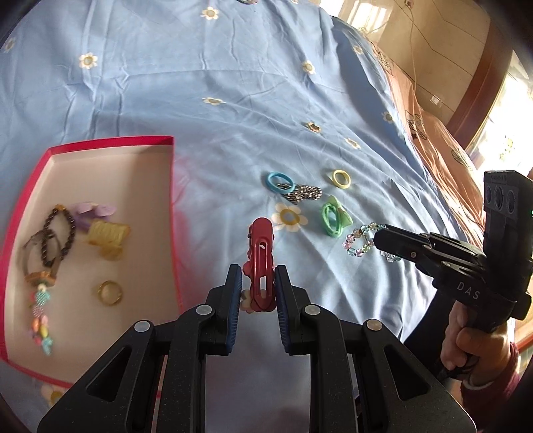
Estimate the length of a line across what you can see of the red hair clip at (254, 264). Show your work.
Actual size ~ 1.8 cm
Edges: (243, 265), (273, 264)
Apparent size = sqrt((273 - 243)**2 + (265 - 264)**2) = 30 px
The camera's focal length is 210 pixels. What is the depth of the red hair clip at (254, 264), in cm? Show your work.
Distance = focal length * actual size / apparent size = 210 * 1.8 / 30 = 12.6 cm
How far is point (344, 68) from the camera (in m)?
0.535
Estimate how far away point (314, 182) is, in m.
0.301
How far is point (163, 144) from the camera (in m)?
0.249
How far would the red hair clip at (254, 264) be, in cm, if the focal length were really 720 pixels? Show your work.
Distance = focal length * actual size / apparent size = 720 * 1.8 / 30 = 43.2 cm
